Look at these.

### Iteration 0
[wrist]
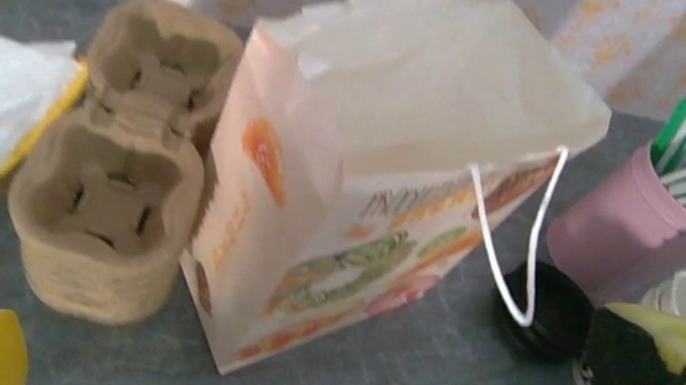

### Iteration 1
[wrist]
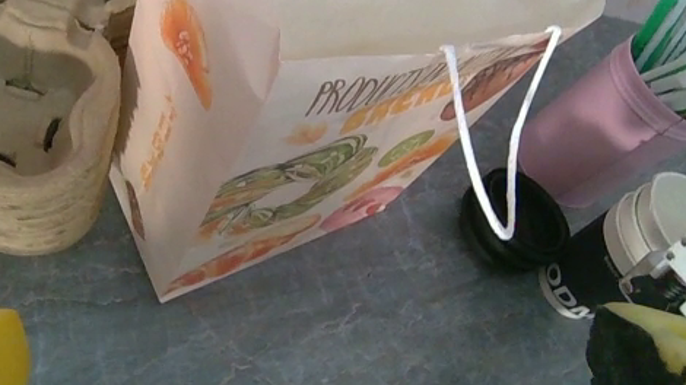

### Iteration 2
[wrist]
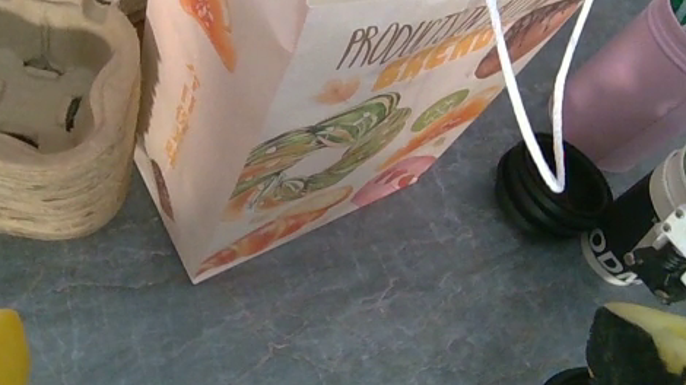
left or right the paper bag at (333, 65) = Right.
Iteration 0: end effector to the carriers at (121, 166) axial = 27.2 centimeters.
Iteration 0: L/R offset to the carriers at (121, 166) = 12.6 centimeters left.
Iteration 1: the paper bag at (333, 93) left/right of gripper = Right.
